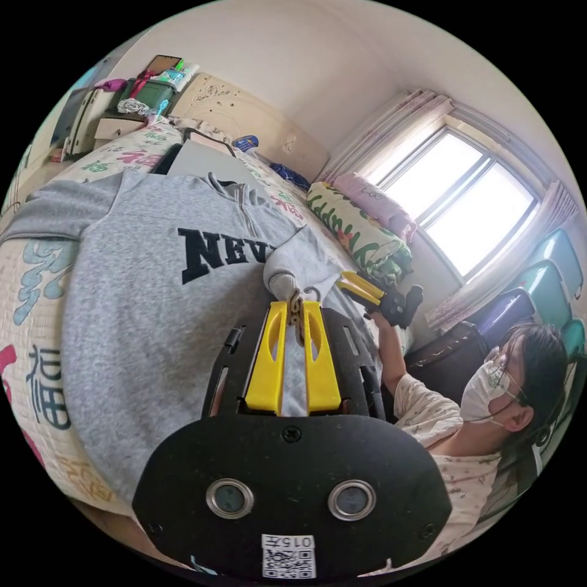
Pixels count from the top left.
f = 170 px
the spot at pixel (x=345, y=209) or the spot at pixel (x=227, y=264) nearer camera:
the spot at pixel (x=227, y=264)
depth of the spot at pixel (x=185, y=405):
0.6 ft
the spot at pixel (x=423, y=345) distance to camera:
4.7 ft
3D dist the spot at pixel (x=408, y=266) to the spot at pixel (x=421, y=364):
3.6 ft
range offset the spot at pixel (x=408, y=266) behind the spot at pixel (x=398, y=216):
0.9 ft
